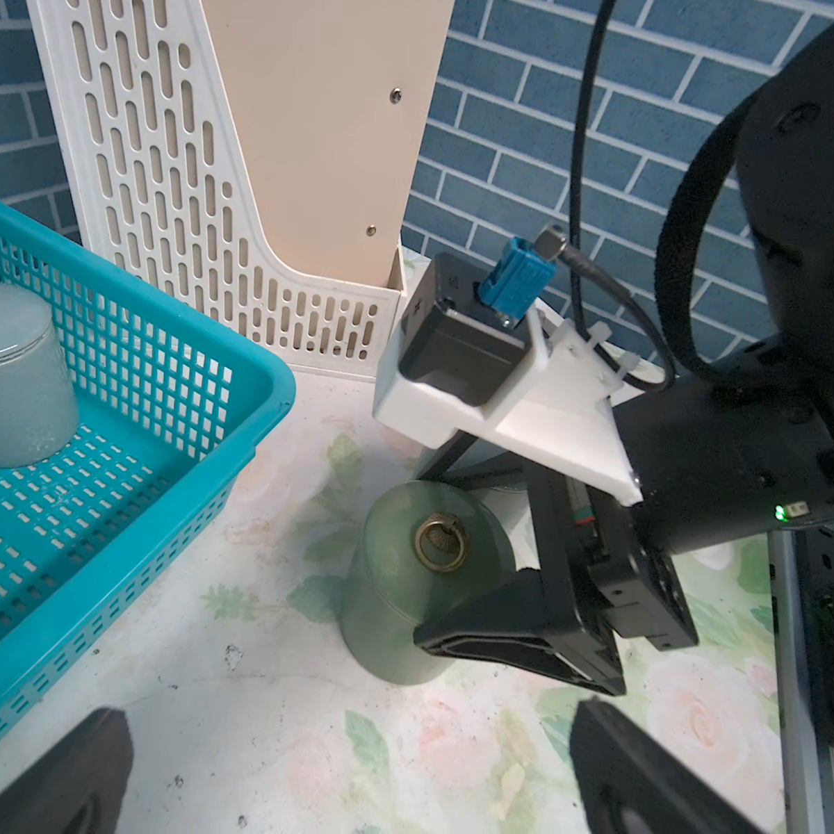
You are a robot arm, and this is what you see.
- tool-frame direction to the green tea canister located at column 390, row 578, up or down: Down
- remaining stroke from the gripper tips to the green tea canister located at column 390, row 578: 11 centimetres
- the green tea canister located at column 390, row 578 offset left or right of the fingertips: Right by 2 centimetres
